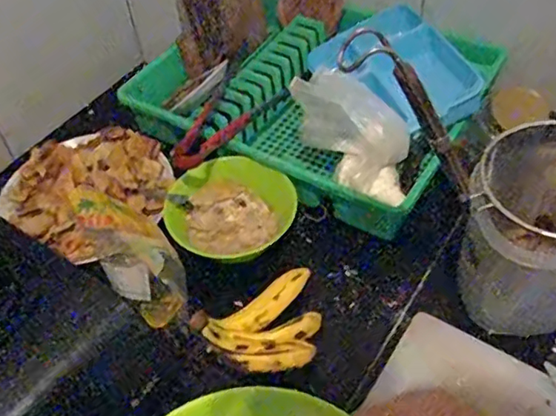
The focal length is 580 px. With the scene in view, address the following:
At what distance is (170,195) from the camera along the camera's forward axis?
694mm

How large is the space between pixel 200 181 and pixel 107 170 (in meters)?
0.12

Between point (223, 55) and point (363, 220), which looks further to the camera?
point (223, 55)

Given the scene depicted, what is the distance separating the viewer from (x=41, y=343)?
538mm

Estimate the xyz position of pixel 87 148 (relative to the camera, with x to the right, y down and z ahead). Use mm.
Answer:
(-254, -79, 766)

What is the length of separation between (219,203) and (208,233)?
0.152 feet

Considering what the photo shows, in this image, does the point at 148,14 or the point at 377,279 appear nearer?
the point at 377,279

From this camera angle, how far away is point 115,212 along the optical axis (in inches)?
21.67

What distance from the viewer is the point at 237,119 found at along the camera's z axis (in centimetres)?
78.3

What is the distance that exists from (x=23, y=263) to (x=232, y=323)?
8.89 inches

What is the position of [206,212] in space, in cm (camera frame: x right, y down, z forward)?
(-8.7, 0.5, 69.9)

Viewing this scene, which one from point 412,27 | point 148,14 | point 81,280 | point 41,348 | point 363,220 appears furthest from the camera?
point 148,14

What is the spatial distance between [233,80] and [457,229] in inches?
15.55

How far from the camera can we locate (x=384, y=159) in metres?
0.66

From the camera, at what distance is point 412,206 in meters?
0.65

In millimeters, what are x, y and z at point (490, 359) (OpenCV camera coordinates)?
(221, 158, 599)

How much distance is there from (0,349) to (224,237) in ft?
0.85

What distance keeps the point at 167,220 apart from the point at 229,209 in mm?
79

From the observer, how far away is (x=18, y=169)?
0.76 m

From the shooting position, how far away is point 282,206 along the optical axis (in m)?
0.69

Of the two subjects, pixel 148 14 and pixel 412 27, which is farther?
pixel 148 14

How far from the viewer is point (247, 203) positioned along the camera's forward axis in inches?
27.97

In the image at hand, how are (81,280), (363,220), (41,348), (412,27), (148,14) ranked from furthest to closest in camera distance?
1. (148,14)
2. (412,27)
3. (363,220)
4. (81,280)
5. (41,348)
